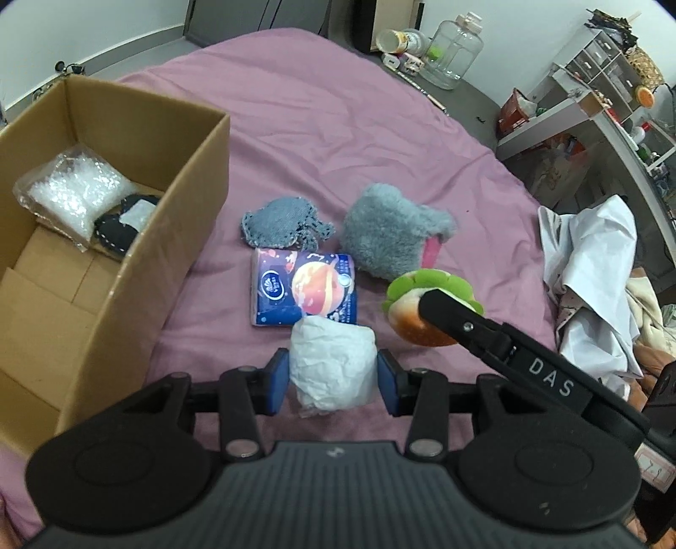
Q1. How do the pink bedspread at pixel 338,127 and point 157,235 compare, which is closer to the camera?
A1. Point 157,235

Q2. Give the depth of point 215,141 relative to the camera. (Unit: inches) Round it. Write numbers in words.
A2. Six inches

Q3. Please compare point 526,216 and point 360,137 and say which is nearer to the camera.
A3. Point 360,137

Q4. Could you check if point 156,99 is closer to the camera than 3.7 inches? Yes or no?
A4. No

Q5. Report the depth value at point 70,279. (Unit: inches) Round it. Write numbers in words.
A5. Seven inches

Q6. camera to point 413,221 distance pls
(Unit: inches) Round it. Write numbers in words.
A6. Eight inches

